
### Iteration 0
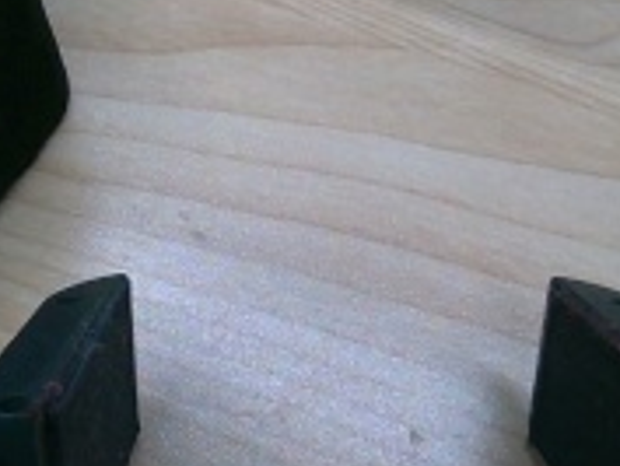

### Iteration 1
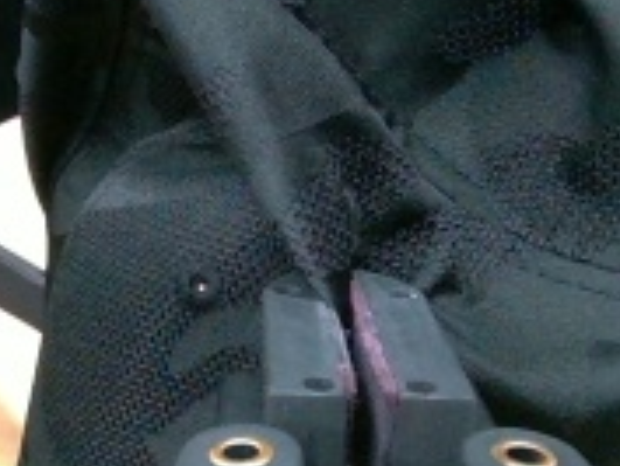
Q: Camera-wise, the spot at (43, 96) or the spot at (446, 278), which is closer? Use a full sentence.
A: Out of the spot at (43, 96) and the spot at (446, 278), closest to the camera is the spot at (446, 278).
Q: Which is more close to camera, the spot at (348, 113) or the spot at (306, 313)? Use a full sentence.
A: Out of the spot at (348, 113) and the spot at (306, 313), closest to the camera is the spot at (306, 313).
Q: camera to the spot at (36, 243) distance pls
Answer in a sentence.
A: The distance between the camera and the spot at (36, 243) comes out to 45.7 cm.
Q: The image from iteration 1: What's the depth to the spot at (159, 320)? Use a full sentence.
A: Seen from the camera, the spot at (159, 320) lies at a depth of 11.3 cm.
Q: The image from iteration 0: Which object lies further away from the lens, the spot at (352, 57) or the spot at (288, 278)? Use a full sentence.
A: Ranking the spot at (352, 57) and the spot at (288, 278) by depth, the farther comes out as the spot at (352, 57).
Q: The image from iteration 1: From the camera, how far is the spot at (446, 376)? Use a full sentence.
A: The camera sees the spot at (446, 376) at a depth of 8.0 cm.
